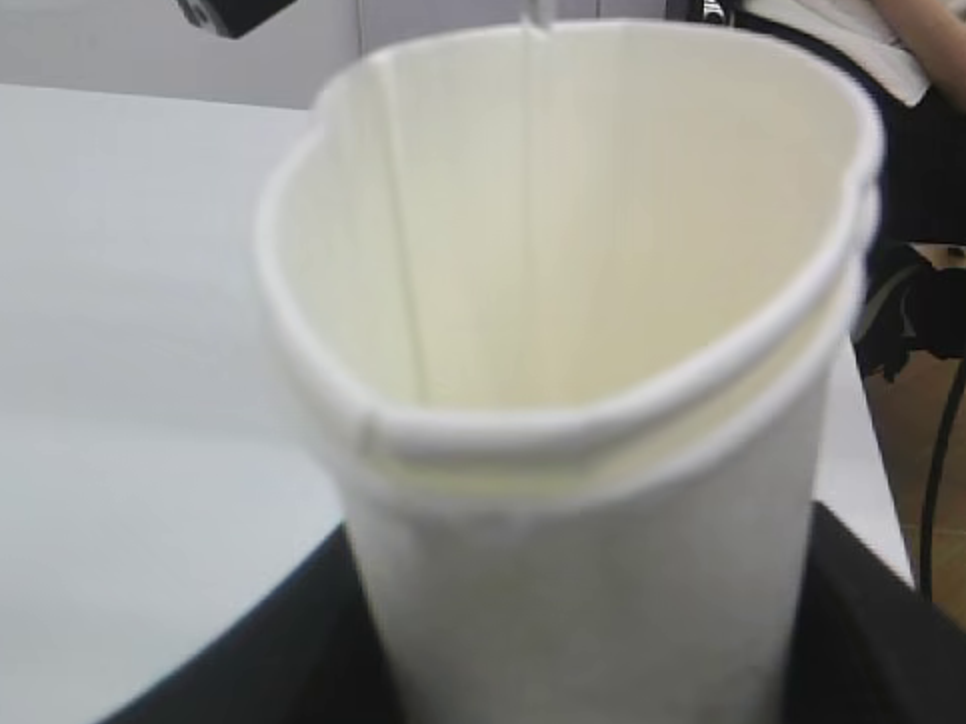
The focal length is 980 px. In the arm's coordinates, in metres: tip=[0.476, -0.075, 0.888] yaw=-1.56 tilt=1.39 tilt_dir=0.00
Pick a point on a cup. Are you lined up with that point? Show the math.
Cup: at (601, 549)
Where the gripper would land if it went straight down: below the picture
Gap right in the picture ≈ -0.002 m
Gap up in the picture ≈ -0.032 m, ignoring height (the point only appears above the landing spot because of the viewpoint)
Picture right, in the arm's axes = (cos(yaw), sin(yaw)) = (cos(-1.56), sin(-1.56)) = (0.011, -1.000)
Picture up, in the arm's axes = (-sin(yaw), cos(yaw)) = (1.000, 0.011)
Move = gap right * picture right + gap up * picture up = -0.002 * (0.011, -1.000) + (-0.032) * (1.000, 0.011) = (-0.032, 0.002) m
Target = tip + move = (0.476, -0.075) + (-0.032, 0.002) = (0.444, -0.073) m
Distance to move = sqrt((-0.032)^2 + 0.002^2) = 0.032 m
Lined up (within 0.02 m)? 0.032 >= 0.02, so no
